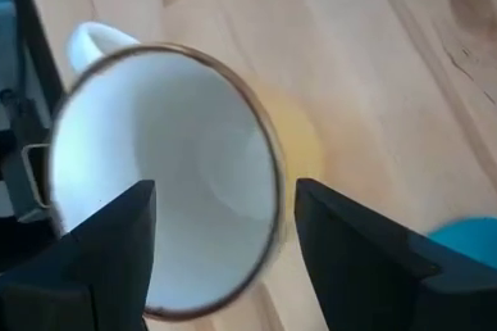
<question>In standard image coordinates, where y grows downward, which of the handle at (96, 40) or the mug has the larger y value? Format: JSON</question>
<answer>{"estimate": "the mug"}</answer>
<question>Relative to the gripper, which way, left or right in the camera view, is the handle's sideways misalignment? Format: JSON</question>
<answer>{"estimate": "left"}</answer>
